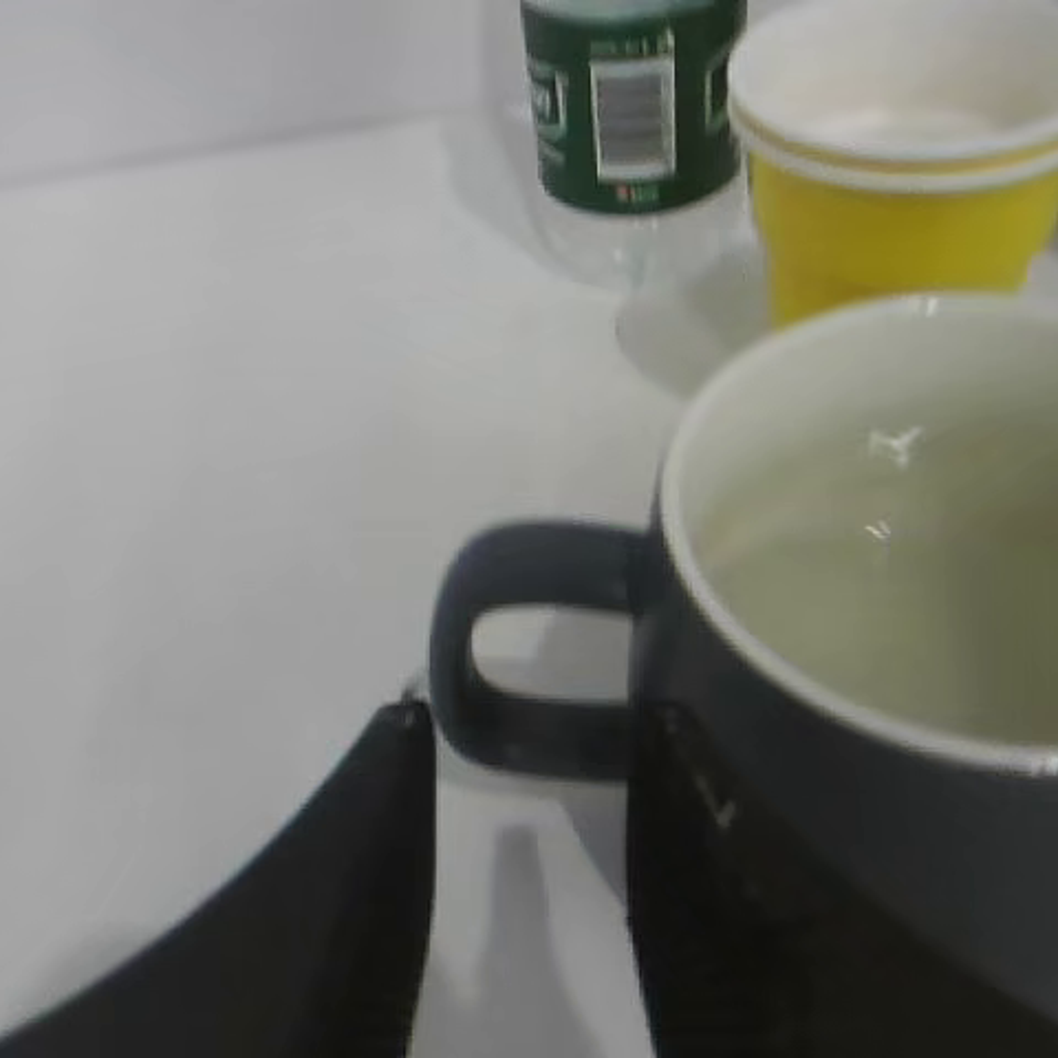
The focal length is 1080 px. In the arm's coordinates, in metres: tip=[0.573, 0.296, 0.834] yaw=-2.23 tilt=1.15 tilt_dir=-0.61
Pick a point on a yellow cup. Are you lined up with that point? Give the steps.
Yellow cup: pixel (915, 175)
Where the gripper would land if lowered vertically: (563, 1039)
Error right in the image ≈ 0.070 m
Error up in the image ≈ 0.117 m
Image right, in the arm's axes = (cos(yaw), sin(yaw)) = (cos(-2.23), sin(-2.23)) = (-0.612, -0.790)
Image up, in the arm's axes = (-sin(yaw), cos(yaw)) = (0.790, -0.612)
Move = error right · image right + error up · image up = 0.070 · (-0.612, -0.790) + 0.117 · (0.790, -0.612) = (0.050, -0.127) m
New position = tip + move = (0.573, 0.296) + (0.050, -0.127) = (0.623, 0.169) m
Length of the move = √(0.050² + (-0.127)²) = 0.136 m
Lined up (within 0.02 m)? 0.136 ≥ 0.02, so no
